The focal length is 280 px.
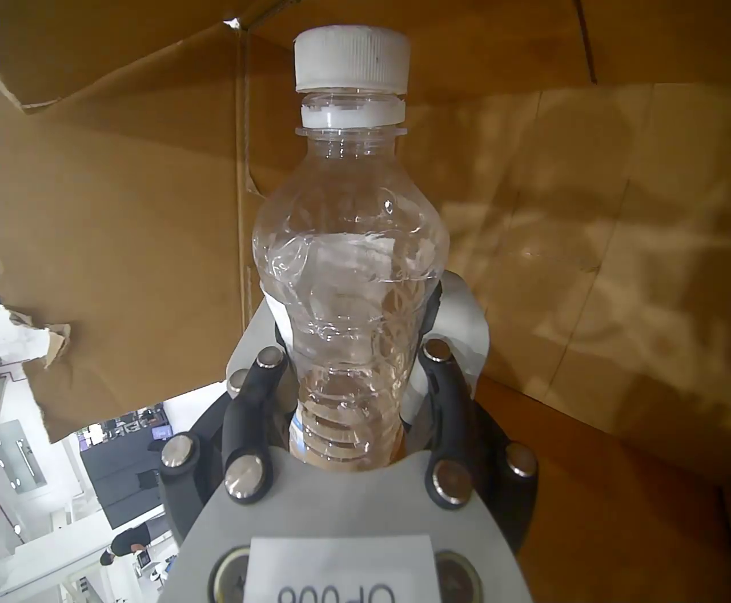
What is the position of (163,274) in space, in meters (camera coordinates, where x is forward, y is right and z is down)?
(0.157, -0.113, -0.009)

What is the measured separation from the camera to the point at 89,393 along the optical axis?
147mm

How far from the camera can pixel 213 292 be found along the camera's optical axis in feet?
0.586

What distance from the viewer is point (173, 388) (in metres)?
0.177

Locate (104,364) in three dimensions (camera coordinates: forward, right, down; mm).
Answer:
(149, -143, 42)

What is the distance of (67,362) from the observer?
136 millimetres

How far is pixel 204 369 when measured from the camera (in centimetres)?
18.8

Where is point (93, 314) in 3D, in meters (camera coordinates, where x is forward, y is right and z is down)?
(0.140, -0.140, 0.013)

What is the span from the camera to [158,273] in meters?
0.156

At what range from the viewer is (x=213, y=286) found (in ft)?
0.583

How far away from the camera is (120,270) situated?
143 millimetres

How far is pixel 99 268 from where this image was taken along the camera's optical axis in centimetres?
13.7
